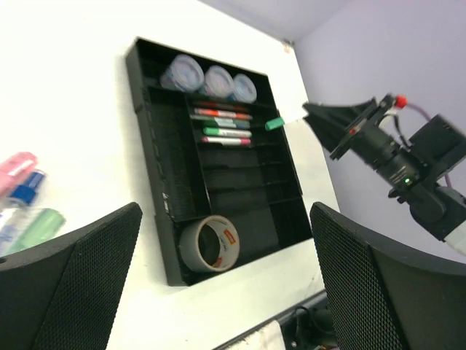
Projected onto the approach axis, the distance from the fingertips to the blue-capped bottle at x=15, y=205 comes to 3.9 in.
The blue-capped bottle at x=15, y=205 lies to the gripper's left.
